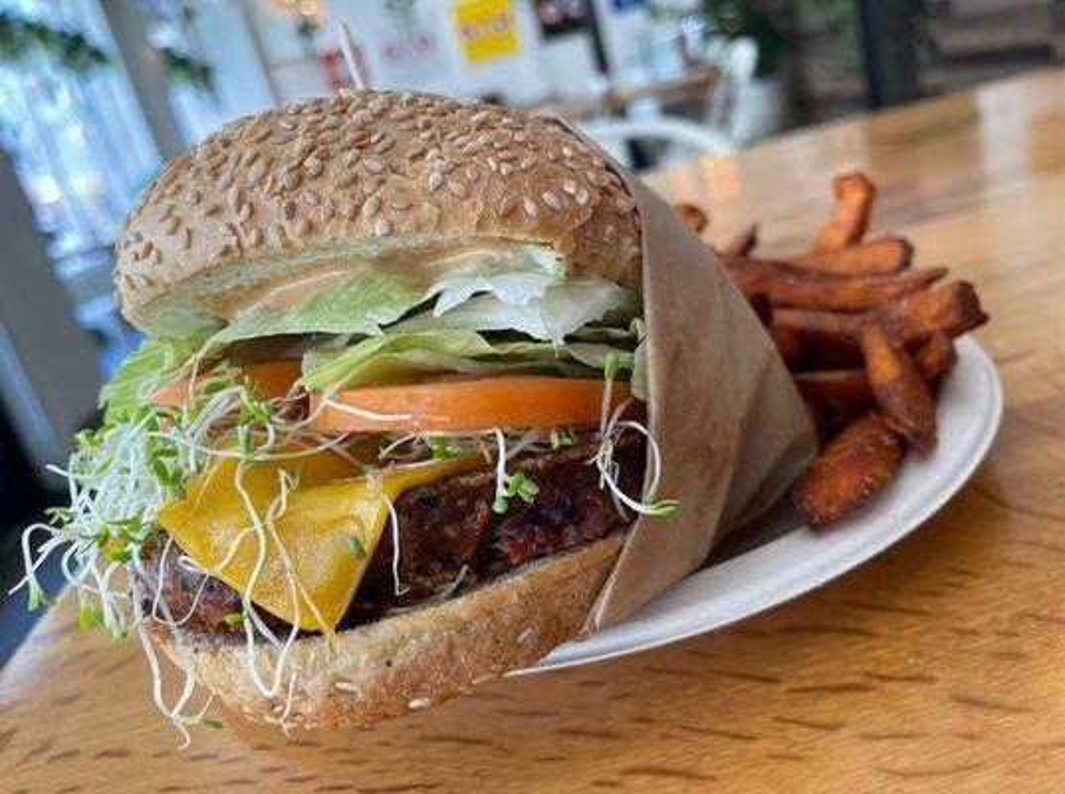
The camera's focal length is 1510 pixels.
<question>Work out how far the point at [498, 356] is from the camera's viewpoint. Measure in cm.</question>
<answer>About 33.5 cm</answer>
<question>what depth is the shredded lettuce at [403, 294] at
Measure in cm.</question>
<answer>About 33.0 cm</answer>
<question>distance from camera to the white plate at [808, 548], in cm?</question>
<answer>About 32.9 cm</answer>
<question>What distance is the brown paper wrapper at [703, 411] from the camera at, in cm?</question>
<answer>About 34.2 cm</answer>
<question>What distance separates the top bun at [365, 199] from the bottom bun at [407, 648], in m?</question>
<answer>About 0.096 m</answer>
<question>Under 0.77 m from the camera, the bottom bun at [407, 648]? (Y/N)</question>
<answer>Y</answer>
